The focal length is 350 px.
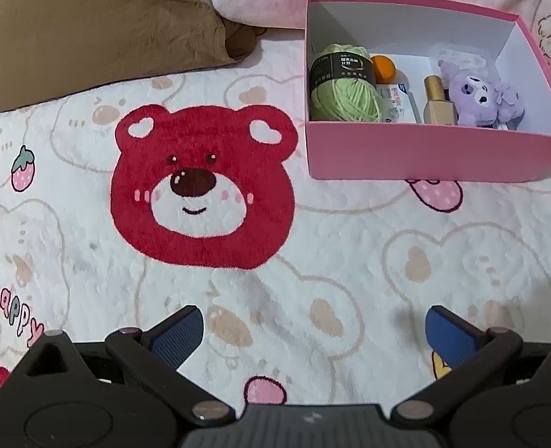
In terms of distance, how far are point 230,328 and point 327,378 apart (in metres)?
0.104

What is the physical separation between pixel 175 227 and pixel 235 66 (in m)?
0.241

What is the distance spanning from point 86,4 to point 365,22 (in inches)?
15.73

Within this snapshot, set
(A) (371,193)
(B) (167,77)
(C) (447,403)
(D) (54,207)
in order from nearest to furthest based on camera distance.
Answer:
(C) (447,403), (A) (371,193), (D) (54,207), (B) (167,77)

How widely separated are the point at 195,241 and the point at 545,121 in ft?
1.385

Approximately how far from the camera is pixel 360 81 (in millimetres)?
334

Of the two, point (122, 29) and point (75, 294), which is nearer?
point (75, 294)

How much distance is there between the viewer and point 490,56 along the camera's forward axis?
385mm

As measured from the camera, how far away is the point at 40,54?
0.420m

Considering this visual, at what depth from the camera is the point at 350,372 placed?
0.296 m

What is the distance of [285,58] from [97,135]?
0.285m

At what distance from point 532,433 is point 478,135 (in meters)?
0.290

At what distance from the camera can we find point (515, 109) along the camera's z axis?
335 mm

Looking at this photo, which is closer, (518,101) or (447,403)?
(447,403)

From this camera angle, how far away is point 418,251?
334 millimetres

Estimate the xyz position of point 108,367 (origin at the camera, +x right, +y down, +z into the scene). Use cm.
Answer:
(-4.9, 4.1, 8.6)

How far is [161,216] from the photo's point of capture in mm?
379

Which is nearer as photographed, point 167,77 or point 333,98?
point 333,98

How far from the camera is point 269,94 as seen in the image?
0.424m

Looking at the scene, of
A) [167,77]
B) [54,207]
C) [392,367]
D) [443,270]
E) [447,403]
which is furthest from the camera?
[167,77]

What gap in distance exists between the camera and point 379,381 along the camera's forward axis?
0.950 ft

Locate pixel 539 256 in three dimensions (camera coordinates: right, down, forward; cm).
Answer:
(29.6, 3.6, 30.9)

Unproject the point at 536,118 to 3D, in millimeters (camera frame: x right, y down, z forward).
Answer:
(310, -130, 319)
